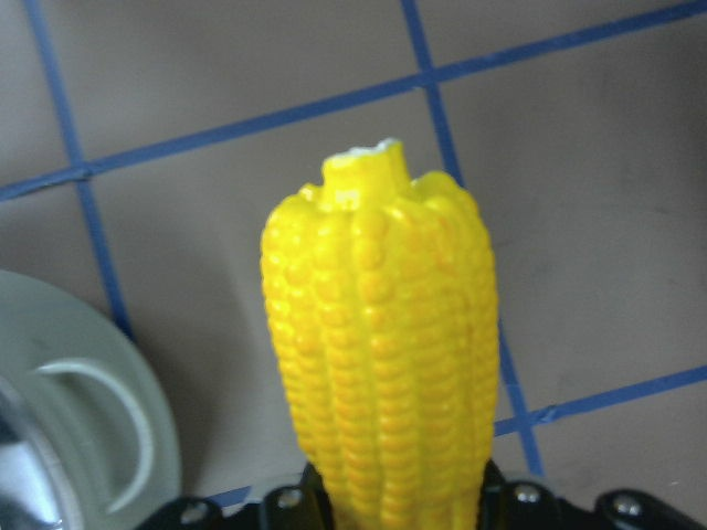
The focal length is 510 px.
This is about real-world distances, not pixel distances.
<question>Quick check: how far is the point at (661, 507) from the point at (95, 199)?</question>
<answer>Just about 34.7 centimeters.</answer>
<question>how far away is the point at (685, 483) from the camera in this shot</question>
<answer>Its depth is about 34.9 centimeters.</answer>
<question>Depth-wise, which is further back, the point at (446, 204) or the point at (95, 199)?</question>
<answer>That's the point at (95, 199).</answer>
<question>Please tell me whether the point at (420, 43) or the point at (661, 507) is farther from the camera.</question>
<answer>Probably the point at (420, 43).</answer>
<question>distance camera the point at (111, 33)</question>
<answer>Roughly 33.8 centimeters.</answer>
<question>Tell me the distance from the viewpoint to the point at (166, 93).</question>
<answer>33.9 centimeters, roughly.</answer>
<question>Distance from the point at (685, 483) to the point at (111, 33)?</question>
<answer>My estimate is 49.2 centimeters.</answer>
